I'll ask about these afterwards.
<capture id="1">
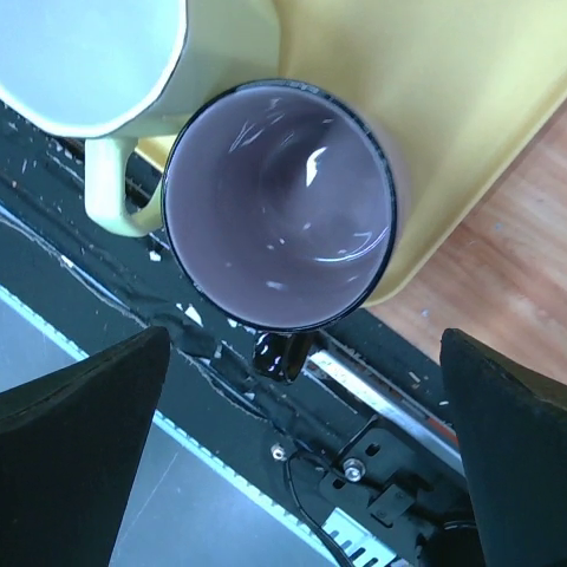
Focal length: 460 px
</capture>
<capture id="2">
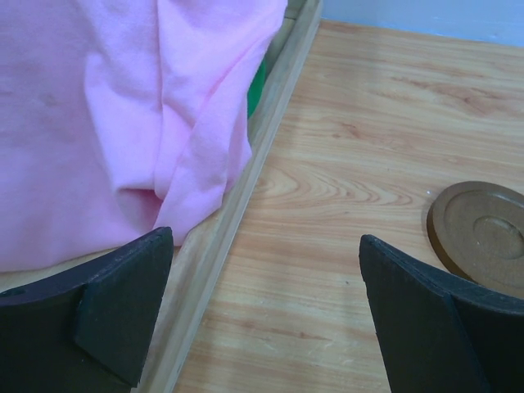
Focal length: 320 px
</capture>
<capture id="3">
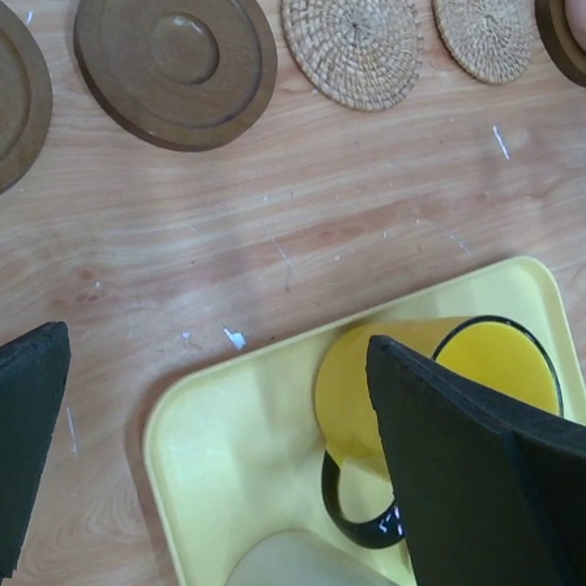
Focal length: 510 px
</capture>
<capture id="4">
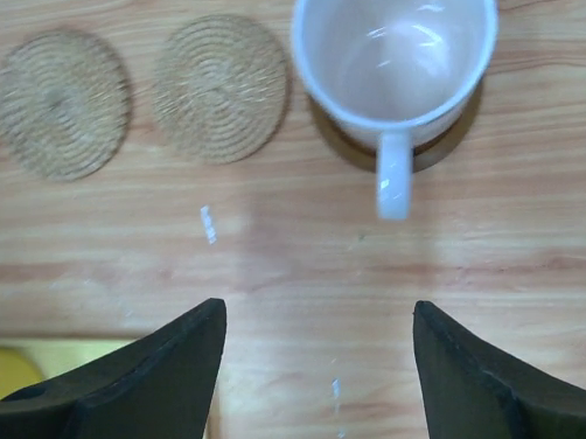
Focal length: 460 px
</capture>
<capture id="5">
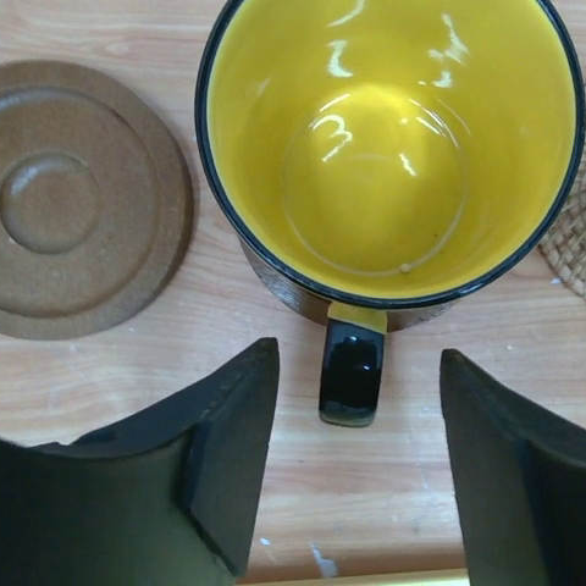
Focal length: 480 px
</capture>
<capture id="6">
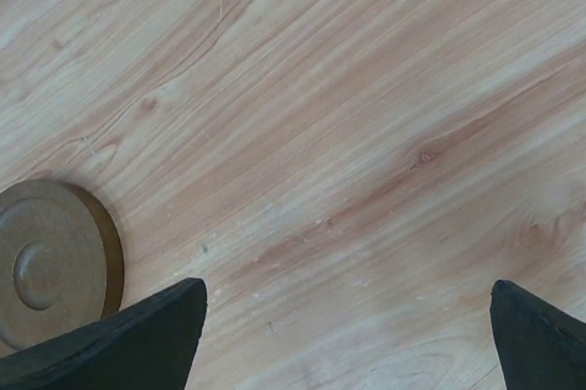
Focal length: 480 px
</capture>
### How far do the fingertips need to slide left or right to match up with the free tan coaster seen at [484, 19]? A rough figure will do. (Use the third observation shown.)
19 cm to the right, roughly.

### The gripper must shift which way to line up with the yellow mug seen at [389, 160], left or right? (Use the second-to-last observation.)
Right, I think.

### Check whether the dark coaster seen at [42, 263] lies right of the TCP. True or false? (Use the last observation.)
false

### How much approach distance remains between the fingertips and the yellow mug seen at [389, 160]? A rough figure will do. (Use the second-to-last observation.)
8 cm from the fingertips.

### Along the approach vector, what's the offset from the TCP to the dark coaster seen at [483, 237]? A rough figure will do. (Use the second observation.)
Something like 6 cm.

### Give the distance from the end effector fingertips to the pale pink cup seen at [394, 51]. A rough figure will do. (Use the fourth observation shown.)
20 cm away.

